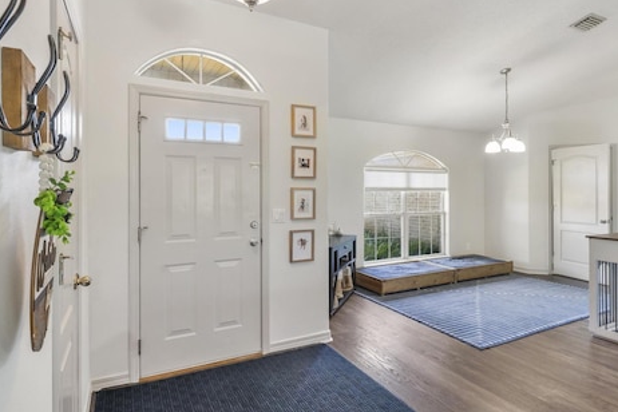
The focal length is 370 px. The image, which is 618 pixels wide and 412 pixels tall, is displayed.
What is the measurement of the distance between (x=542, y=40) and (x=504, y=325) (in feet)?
9.79

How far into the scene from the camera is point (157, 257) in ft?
8.89

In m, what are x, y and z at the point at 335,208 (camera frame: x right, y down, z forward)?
(0.38, 0.01, 5.34)

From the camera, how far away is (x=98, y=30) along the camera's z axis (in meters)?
2.45

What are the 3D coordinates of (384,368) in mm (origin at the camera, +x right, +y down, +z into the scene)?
(586, 1246, 2916)

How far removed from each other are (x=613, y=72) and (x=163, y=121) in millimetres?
5431

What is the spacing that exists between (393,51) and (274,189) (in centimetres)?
194

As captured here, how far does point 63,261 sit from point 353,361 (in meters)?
2.26

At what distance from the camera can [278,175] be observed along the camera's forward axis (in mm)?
3051

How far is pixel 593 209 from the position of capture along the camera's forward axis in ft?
17.6

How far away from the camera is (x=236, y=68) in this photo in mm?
2906

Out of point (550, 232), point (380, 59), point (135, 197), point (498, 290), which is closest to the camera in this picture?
point (135, 197)

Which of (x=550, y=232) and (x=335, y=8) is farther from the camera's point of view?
(x=550, y=232)

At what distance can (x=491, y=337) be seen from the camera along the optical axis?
345cm

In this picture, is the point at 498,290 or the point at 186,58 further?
the point at 498,290

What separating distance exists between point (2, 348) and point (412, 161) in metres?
5.90

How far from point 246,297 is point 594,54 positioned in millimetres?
4694

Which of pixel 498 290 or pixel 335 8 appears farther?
pixel 498 290

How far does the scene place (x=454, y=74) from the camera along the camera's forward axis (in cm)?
429

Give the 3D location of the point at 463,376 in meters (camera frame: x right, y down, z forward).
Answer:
(1.14, 1.25, 2.78)

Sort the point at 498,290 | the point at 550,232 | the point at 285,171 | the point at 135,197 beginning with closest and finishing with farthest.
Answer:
the point at 135,197 → the point at 285,171 → the point at 498,290 → the point at 550,232

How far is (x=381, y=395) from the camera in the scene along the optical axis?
99.6 inches

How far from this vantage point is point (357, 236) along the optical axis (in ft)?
18.2
